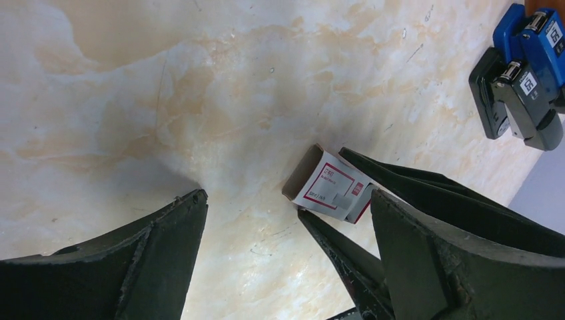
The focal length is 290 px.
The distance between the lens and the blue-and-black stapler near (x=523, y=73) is 24 centimeters.
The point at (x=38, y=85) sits 10 centimeters from the camera.
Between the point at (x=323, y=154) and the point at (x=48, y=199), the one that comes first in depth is the point at (x=48, y=199).
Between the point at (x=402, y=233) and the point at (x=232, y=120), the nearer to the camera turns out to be the point at (x=402, y=233).
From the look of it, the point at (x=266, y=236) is 20 centimeters from the camera.
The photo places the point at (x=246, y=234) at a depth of 19 centimeters.
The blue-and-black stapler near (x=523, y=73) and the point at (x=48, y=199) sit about 34 centimeters from each other.
